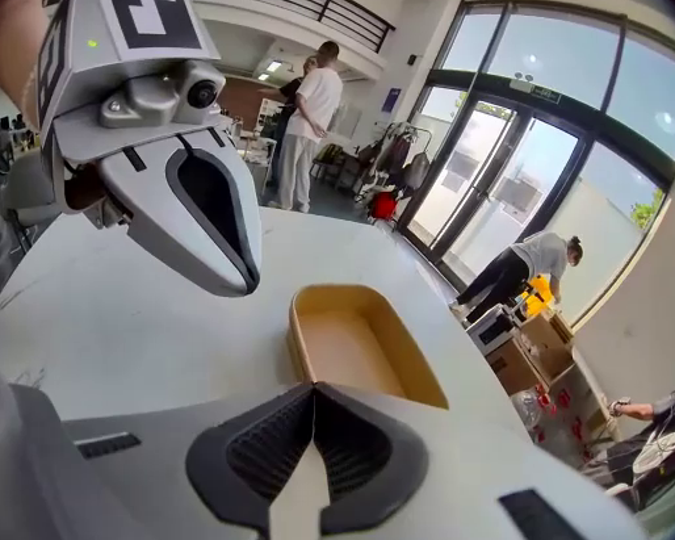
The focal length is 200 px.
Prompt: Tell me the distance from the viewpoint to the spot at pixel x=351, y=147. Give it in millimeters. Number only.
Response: 3679

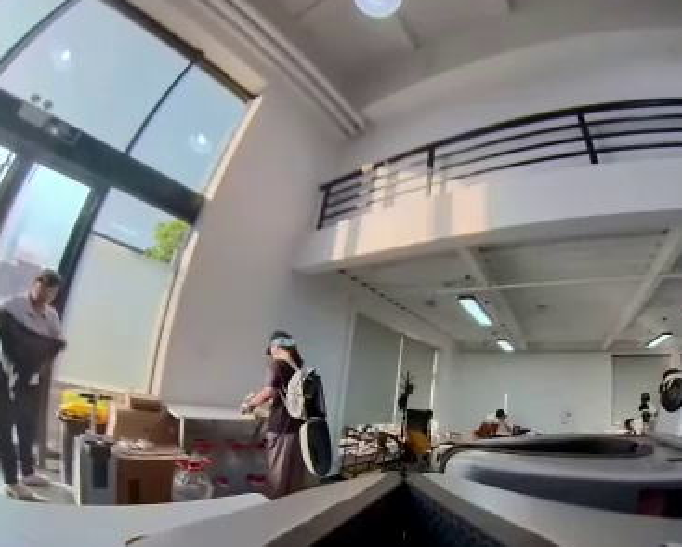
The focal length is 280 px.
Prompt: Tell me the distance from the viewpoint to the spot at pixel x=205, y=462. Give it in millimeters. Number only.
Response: 1557

